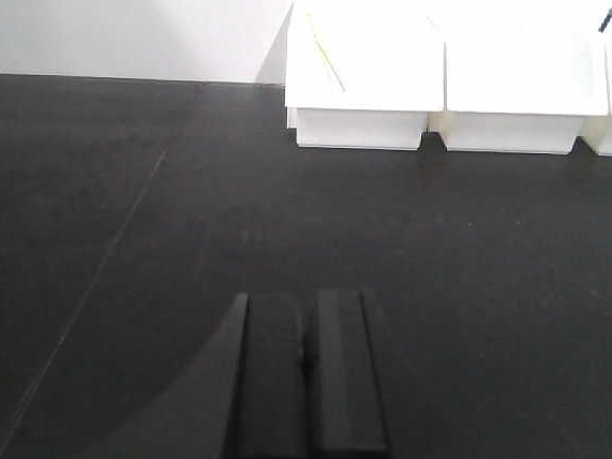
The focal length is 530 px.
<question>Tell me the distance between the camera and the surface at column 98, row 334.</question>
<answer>32.9 centimeters</answer>
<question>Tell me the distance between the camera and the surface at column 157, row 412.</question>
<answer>7.6 centimeters</answer>
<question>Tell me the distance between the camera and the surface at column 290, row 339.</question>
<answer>9.7 centimeters</answer>
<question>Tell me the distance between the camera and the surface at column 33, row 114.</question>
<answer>61.2 centimeters</answer>
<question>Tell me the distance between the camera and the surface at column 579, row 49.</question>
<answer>54.6 centimeters</answer>
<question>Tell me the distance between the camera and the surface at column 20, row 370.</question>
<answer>30.5 centimeters</answer>
